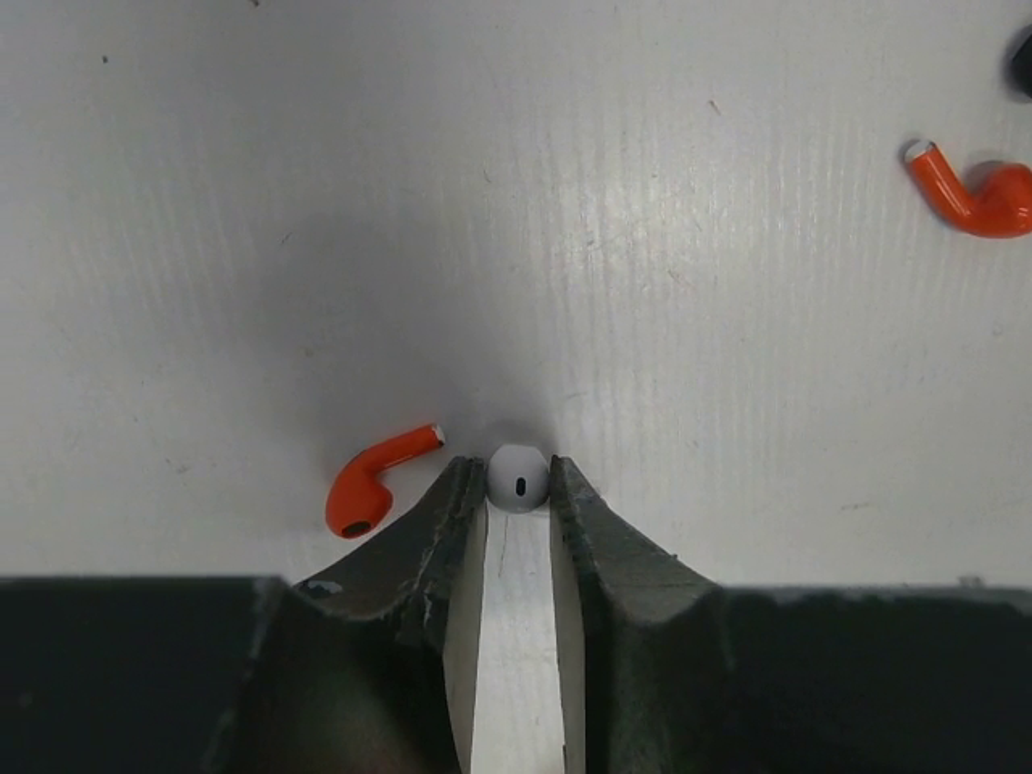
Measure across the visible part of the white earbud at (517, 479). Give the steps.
True size ≈ 1.5 cm
Opposite edges: (517, 445), (517, 511)
Apparent size = 511 − 445 = 66 px
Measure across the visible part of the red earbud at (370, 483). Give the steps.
True size ≈ 2.9 cm
Opposite edges: (333, 531), (414, 429)
Apparent size = √((414 − 333)² + (531 − 429)²) = 130 px
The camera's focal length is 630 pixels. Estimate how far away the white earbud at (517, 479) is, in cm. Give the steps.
Depth = focal length × true size ÷ apparent size = 630 × 1.5 ÷ 66 = 14.3 cm
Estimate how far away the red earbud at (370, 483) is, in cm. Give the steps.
Depth = focal length × true size ÷ apparent size = 630 × 2.9 ÷ 130 = 14.1 cm
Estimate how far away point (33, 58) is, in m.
0.114
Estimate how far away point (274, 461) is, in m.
0.146
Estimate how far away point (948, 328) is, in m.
0.153
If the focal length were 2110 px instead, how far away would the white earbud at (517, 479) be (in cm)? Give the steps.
Depth = focal length × true size ÷ apparent size = 2110 × 1.5 ÷ 66 = 48.0 cm
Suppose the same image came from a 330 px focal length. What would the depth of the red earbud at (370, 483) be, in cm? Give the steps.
Depth = focal length × true size ÷ apparent size = 330 × 2.9 ÷ 130 = 7.4 cm
